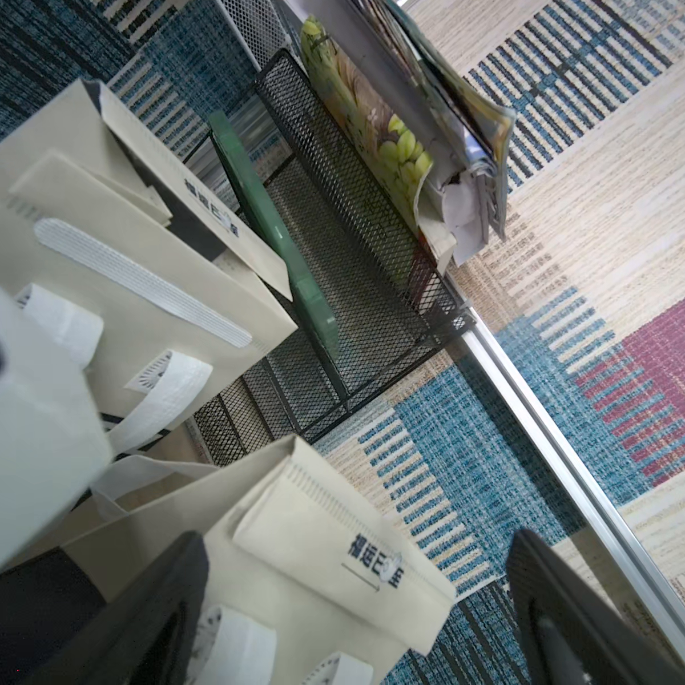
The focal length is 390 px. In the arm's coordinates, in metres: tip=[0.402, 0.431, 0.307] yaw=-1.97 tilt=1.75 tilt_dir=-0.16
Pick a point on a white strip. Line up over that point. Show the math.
White strip: at (56, 234)
Spot straight below the gripper: (217, 660)
Error right in the picture: about -0.117 m
Error up in the picture: about 0.034 m
Picture right, in the arm's axes = (cos(yaw), sin(yaw)) = (cos(-1.97), sin(-1.97)) = (-0.389, -0.921)
Picture up, in the arm's axes = (-sin(yaw), cos(yaw)) = (0.921, -0.389)
Move = error right * picture right + error up * picture up = -0.117 * (-0.389, -0.921) + 0.034 * (0.921, -0.389) = (0.077, 0.095) m
Target = tip + move = (0.402, 0.431) + (0.077, 0.095) = (0.479, 0.526) m
Distance to move = sqrt(0.077^2 + 0.095^2) = 0.122 m
Lined up before the move (within 0.02 m)? 0.122 >= 0.02, so no
